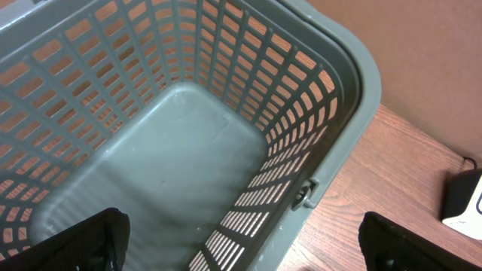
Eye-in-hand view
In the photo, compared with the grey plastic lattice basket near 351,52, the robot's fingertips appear lower.
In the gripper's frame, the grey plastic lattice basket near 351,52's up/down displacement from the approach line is 42 millimeters up.
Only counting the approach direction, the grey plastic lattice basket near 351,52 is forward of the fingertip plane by 173 millimeters.
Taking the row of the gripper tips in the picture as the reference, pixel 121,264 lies below it.
